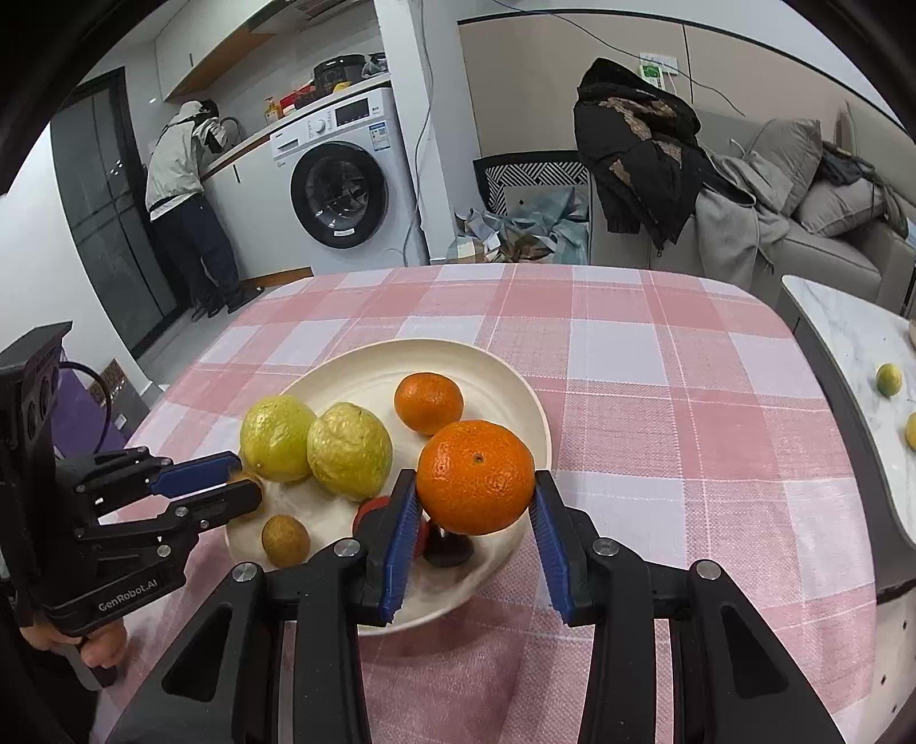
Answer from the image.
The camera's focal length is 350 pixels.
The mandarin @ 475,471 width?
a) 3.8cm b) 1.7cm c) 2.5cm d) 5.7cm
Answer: a
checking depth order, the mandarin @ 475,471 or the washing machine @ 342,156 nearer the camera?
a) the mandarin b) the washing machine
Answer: a
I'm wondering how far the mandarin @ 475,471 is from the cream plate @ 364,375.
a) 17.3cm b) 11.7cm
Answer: a
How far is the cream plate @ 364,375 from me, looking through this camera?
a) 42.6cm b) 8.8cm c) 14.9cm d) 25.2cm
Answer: d
